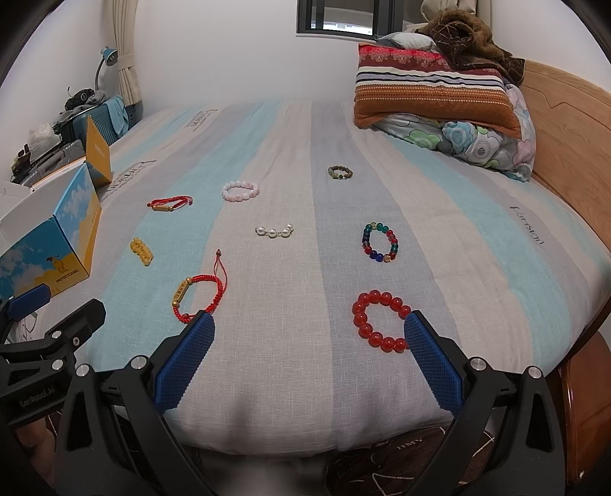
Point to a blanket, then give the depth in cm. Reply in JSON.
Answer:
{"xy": [435, 88], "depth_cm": 60.0}

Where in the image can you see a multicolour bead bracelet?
(380,243)

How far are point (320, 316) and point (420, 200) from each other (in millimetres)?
317

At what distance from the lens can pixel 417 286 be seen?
0.263m

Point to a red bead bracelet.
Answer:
(380, 321)

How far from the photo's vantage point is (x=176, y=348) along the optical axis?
7.4 cm

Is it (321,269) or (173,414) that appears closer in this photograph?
(173,414)

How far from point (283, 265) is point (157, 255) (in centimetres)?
18.2

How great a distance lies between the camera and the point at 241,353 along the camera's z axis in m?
0.196

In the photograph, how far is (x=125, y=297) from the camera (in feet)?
0.731

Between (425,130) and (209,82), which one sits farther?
(209,82)

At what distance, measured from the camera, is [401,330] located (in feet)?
0.721

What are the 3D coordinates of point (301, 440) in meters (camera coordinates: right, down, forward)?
(-0.009, 0.160, 0.149)

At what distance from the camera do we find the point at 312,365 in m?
0.193

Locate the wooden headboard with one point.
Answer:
[565, 126]

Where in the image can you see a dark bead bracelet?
[340, 173]

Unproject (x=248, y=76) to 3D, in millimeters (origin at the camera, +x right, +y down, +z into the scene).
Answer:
(-333, -914, 968)

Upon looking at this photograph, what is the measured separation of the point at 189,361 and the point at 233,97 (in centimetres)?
135.0

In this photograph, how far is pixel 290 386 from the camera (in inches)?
7.00

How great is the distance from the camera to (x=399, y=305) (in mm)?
240

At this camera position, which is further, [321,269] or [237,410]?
[321,269]

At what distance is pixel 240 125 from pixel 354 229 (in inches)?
29.18
